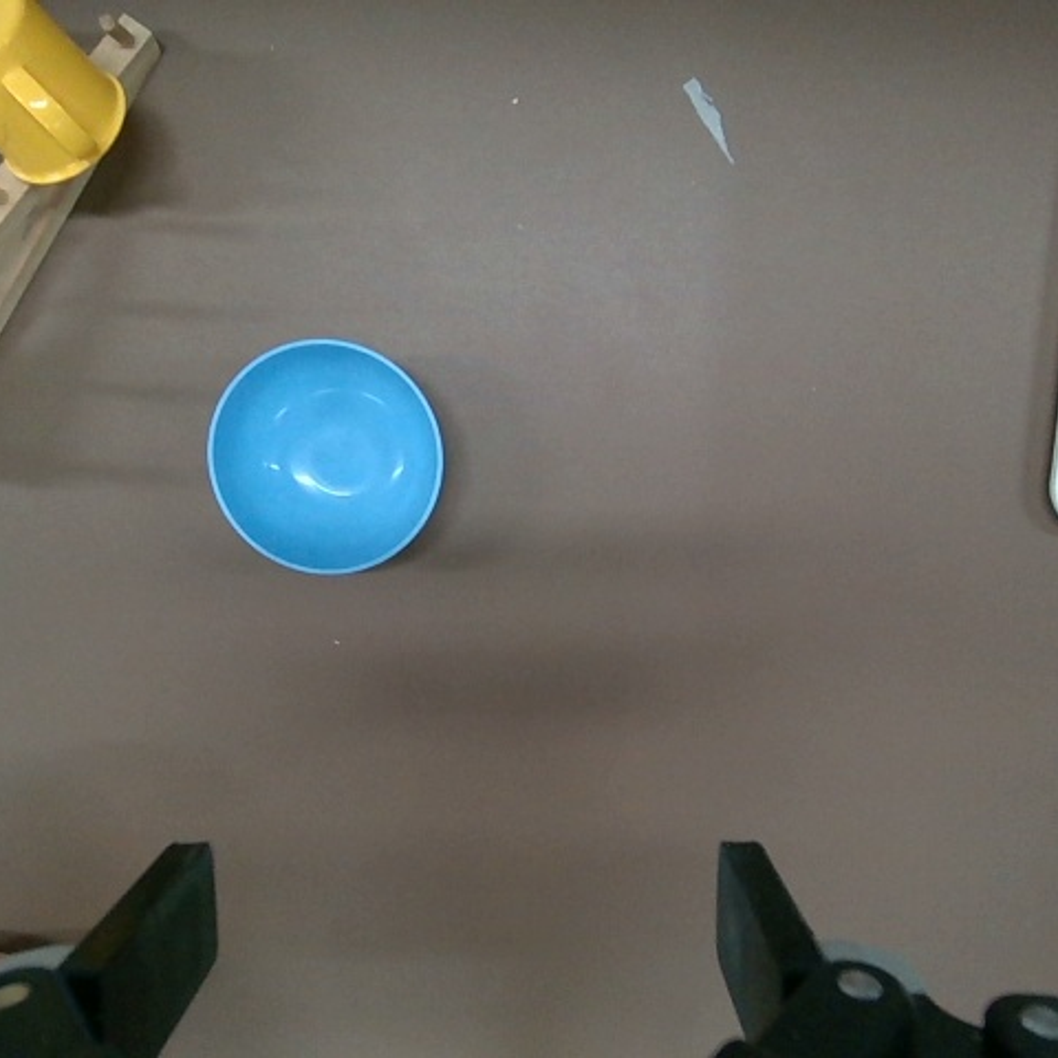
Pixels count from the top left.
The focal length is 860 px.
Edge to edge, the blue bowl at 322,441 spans 13.3 cm.
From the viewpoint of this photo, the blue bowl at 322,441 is 52.6 cm away.
